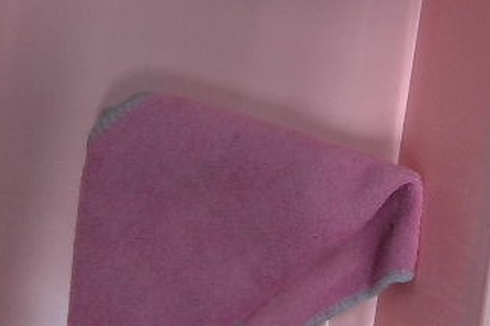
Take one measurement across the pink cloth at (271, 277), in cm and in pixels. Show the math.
Real span ≈ 14.5 cm
Endpoints: (73, 257), (381, 289)
Apparent span = √((381 − 73)² + (289 − 257)²) = 310 px
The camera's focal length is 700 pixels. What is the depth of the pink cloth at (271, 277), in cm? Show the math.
Depth = focal length × real span ÷ apparent span = 700 × 14.5 ÷ 310 = 32.7 cm
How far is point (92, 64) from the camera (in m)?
0.342
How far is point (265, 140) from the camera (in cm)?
33.5
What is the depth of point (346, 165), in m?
0.338
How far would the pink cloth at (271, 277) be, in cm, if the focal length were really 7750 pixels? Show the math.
Depth = focal length × real span ÷ apparent span = 7750 × 14.5 ÷ 310 = 362.5 cm
